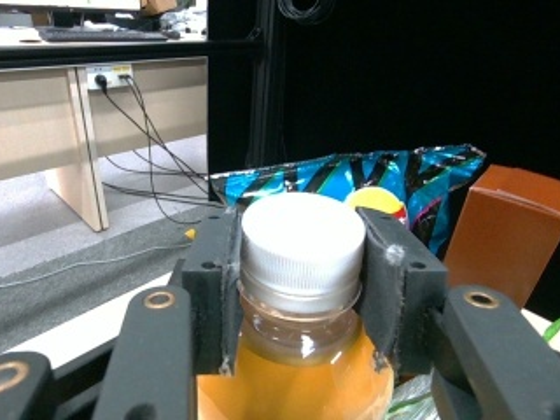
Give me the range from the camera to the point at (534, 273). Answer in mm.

213

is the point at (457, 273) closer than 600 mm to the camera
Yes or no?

yes

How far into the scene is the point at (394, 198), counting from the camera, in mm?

239

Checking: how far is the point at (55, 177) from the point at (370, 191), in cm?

191.3

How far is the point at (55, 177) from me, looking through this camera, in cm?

176.6

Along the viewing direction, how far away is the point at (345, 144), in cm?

126.1

